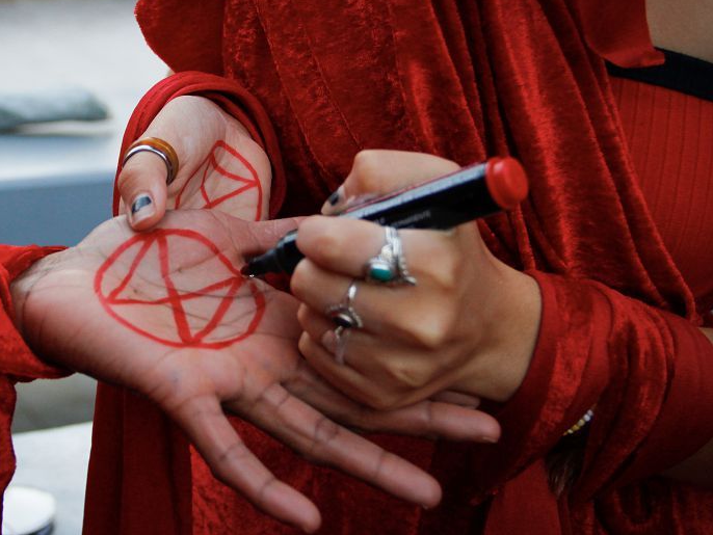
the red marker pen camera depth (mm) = 648
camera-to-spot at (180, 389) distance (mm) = 696
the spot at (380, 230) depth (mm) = 651
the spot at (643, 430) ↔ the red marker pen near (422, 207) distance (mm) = 169
